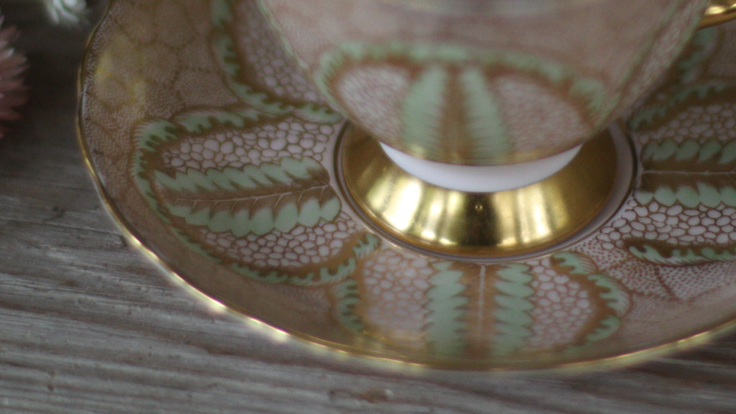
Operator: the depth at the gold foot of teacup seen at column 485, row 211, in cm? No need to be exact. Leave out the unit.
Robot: 31
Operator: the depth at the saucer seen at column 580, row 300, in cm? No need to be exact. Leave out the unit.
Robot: 29
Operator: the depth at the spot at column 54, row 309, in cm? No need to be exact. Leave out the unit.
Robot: 30
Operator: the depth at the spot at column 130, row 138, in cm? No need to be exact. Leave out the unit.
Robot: 31
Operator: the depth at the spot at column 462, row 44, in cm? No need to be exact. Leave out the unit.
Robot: 26
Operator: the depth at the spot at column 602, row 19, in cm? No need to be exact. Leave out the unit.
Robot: 27
